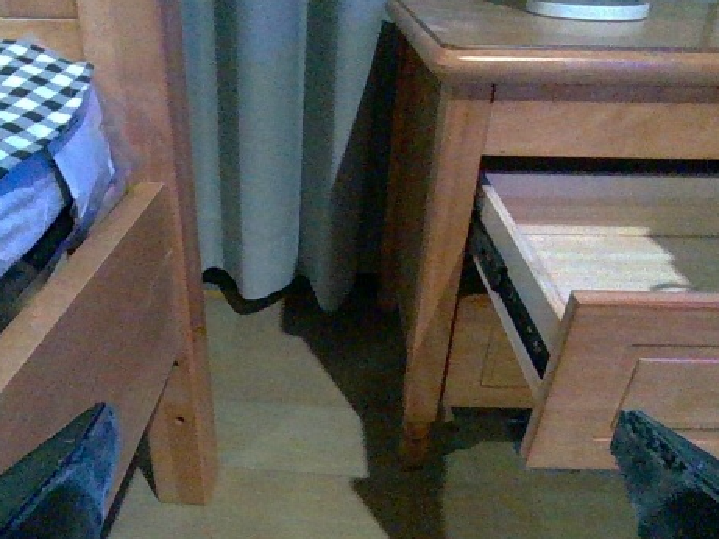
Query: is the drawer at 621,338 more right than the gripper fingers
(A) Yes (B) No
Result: A
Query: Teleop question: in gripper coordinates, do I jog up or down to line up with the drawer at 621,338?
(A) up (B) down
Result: B
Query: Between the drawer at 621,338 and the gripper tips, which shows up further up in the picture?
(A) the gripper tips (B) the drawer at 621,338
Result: B
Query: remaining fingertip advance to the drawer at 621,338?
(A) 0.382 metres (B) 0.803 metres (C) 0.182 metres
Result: C
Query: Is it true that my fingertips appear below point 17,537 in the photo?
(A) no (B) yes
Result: A
